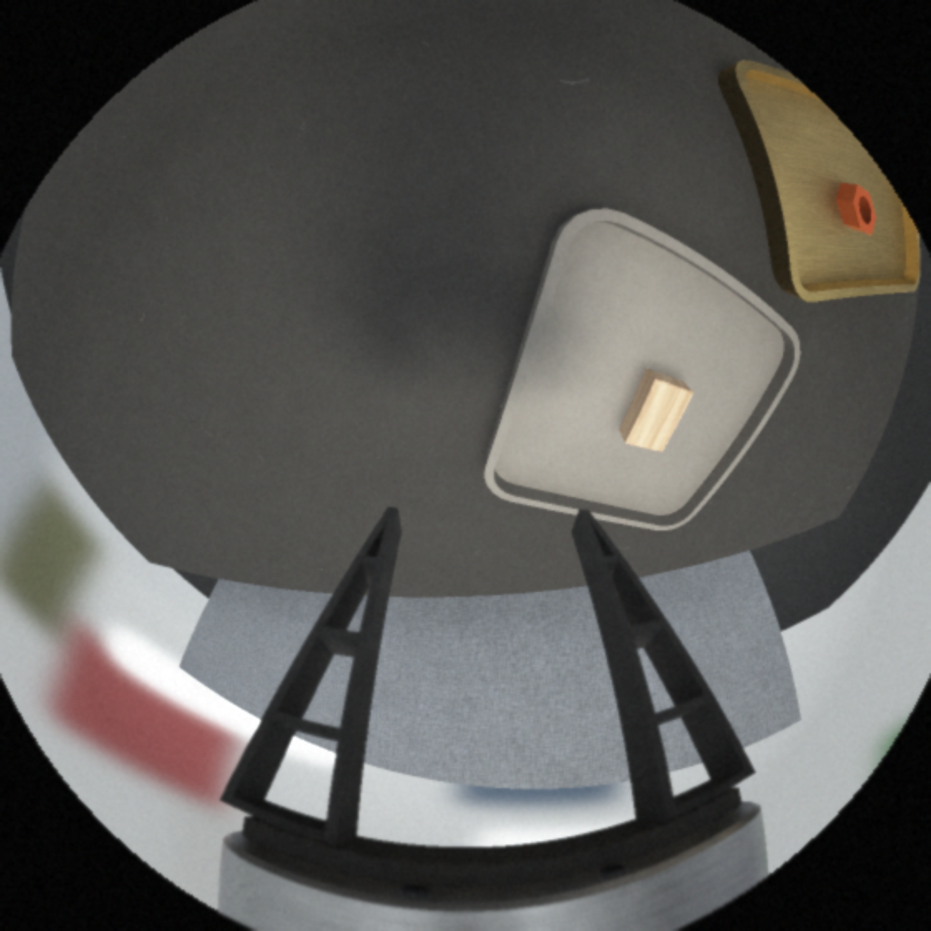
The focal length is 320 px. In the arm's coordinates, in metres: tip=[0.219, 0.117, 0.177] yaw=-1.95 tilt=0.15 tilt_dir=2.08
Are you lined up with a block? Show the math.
Block: pixel (655, 411)
Where the gripper would land: (496, 399)
Error right in the image ≈ 0.093 m
Error up in the image ≈ 0.015 m (as if seen from straight overhead; perspective puts the point's pixel below the landing spot)
Image right, in the arm's axes = (cos(yaw), sin(yaw)) = (cos(-1.95), sin(-1.95)) = (-0.370, -0.929)
Image up, in the arm's axes = (-sin(yaw), cos(yaw)) = (0.929, -0.370)
Move = error right × image right + error up × image up = 0.093 × (-0.370, -0.929) + 0.015 × (0.929, -0.370) = (-0.020, -0.092) m
Target = tip + move = (0.219, 0.117) + (-0.020, -0.092) = (0.199, 0.025) m
Length of the move = √((-0.020)² + (-0.092)²) = 0.094 m
Lined up (within 0.02 m)? 0.094 ≥ 0.02, so no
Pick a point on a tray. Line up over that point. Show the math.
Tray: pixel (602, 368)
Where the gripper would land: (496, 399)
Error right in the image ≈ 0.059 m
Error up in the image ≈ 0.029 m
Image right, in the arm's axes = (cos(yaw), sin(yaw)) = (cos(-1.95), sin(-1.95)) = (-0.370, -0.929)
Image up, in the arm's axes = (-sin(yaw), cos(yaw)) = (0.929, -0.370)
Move = error right × image right + error up × image up = 0.059 × (-0.370, -0.929) + 0.029 × (0.929, -0.370) = (0.005, -0.066) m
Target = tip + move = (0.219, 0.117) + (0.005, -0.066) = (0.224, 0.051) m
Length of the move = √(0.005² + (-0.066)²) = 0.066 m
Lined up before moving (within 0.02 m)? 0.066 ≥ 0.02, so no
